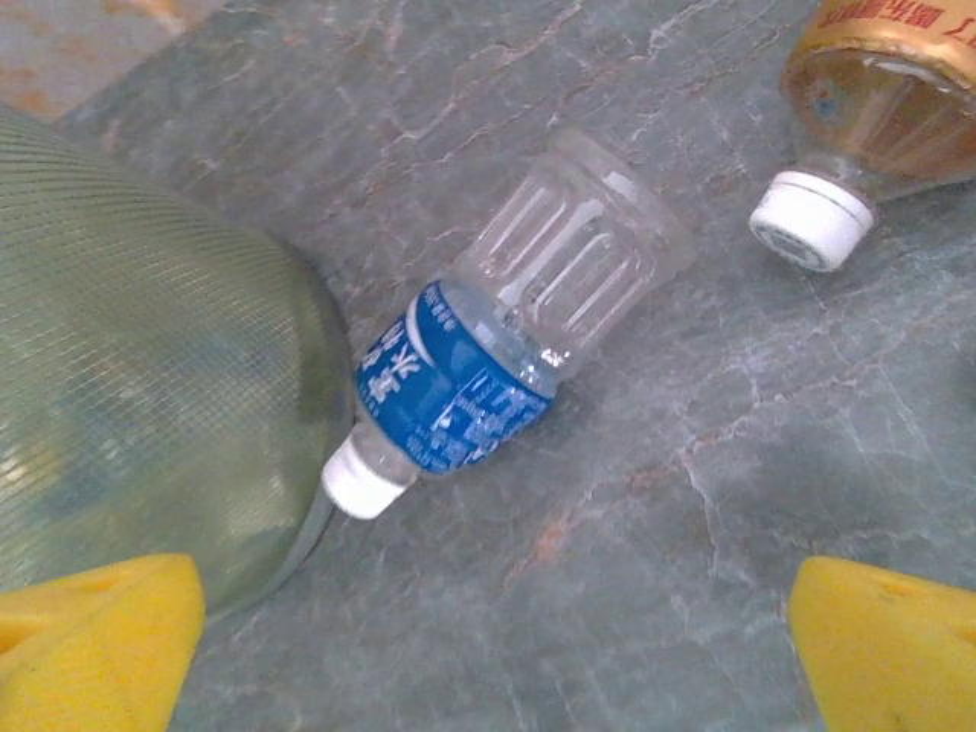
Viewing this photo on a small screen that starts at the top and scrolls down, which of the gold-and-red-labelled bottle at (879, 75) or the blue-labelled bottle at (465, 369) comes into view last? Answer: the blue-labelled bottle
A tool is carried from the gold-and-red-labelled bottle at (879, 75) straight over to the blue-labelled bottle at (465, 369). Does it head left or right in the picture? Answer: left
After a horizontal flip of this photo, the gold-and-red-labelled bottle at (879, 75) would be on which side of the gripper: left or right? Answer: left
